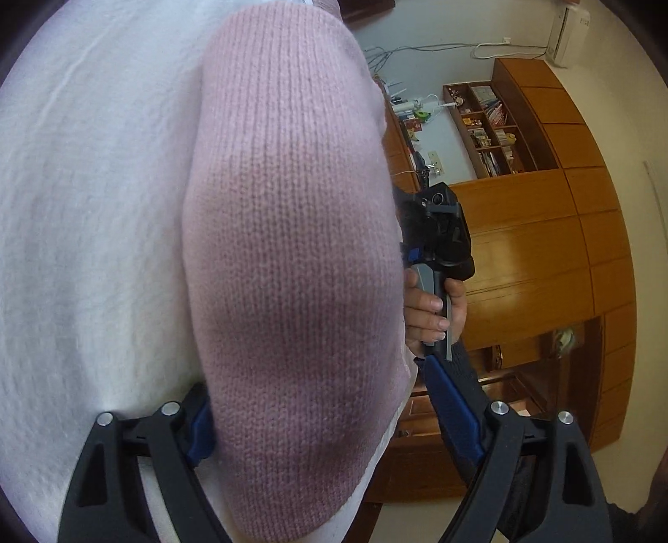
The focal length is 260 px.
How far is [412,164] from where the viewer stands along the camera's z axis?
170.5cm

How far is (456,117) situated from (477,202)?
115.5 centimetres

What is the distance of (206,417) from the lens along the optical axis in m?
0.07

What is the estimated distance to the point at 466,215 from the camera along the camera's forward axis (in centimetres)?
154.6

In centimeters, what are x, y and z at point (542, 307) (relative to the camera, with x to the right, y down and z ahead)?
(140.3, 22.1, 131.9)

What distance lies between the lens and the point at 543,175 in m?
1.31

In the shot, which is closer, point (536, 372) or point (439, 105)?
point (439, 105)

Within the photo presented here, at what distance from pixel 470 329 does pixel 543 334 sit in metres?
0.67

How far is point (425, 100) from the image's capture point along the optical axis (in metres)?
2.08

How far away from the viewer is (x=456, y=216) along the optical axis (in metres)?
0.24

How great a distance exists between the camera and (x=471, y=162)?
2040 mm

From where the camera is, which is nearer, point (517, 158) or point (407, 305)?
point (407, 305)

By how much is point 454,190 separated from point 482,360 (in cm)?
124.7

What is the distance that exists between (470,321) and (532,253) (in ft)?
2.13

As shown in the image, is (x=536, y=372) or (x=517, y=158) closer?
(x=517, y=158)

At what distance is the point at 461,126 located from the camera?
6.451 ft

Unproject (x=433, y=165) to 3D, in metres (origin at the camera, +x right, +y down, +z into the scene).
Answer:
(0.941, -1.017, 2.191)

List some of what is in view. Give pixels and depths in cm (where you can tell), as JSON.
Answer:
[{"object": "folded pink knit sweater", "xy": [288, 259]}, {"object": "bookshelf", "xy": [490, 128], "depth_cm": 180.0}, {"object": "wooden wardrobe", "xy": [545, 251], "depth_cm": 131.3}, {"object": "white floral bedspread", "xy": [81, 208]}]
